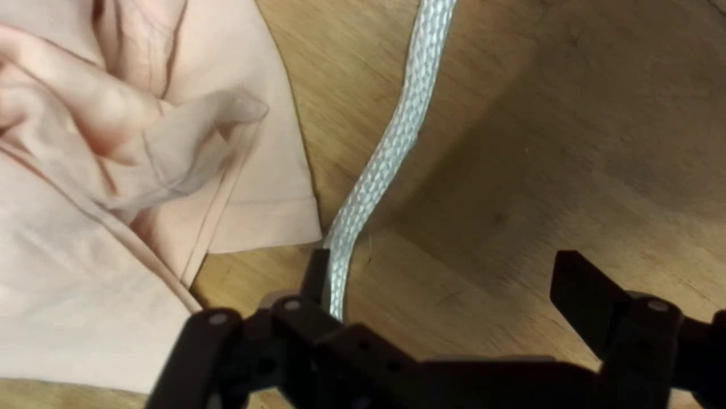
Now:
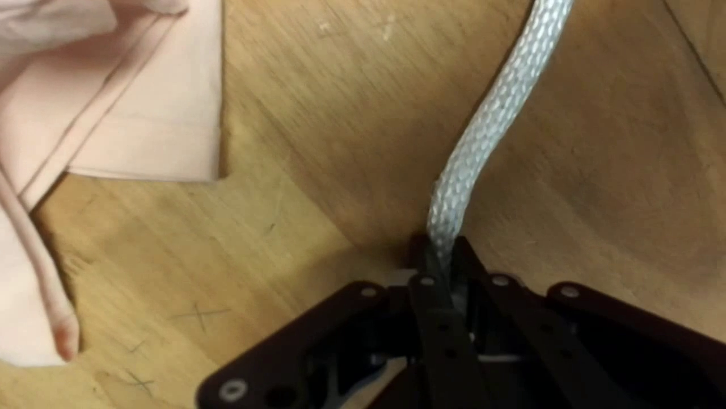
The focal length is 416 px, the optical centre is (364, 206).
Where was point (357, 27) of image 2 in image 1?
[405, 84]
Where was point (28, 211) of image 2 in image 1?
[187, 288]
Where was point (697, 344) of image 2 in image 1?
on the gripper
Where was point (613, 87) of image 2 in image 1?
[651, 72]
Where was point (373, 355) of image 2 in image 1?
on the gripper
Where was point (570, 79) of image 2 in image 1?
[607, 76]
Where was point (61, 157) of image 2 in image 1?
[202, 245]
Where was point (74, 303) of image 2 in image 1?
hidden
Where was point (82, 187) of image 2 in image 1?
[220, 262]
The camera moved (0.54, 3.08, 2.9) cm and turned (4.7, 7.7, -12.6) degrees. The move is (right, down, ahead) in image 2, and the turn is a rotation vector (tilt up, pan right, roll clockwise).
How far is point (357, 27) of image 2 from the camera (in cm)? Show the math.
In image 1: (405, 84)
Lens distortion: small
Without the rotation = (405, 84) rotated by (-4.7, -7.7, 12.6) degrees = (370, 126)
Shift in y = 126 - 27 = 99 px
Pixels from centre = 126 - 206 = -80 px
Depth = (focal length × move down - pixels from centre × move ahead) / shift = (416 × 3.08 - (-80) × 2.9) / 99 = (1281.28 - (-232)) / 99 = 1513.28 / 99 = 15.3 cm
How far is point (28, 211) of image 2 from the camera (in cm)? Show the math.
In image 1: (187, 288)
Lens distortion: small
Without the rotation = (187, 288) rotated by (-4.7, -7.7, 12.6) degrees = (94, 280)
Shift in y = 280 - 211 = 69 px
Pixels from centre = 280 - 206 = 74 px
Depth = (focal length × move down - pixels from centre × move ahead) / shift = (416 × 3.08 - 74 × 2.9) / 69 = (1281.28 - 214.6) / 69 = 1066.68 / 69 = 15.5 cm
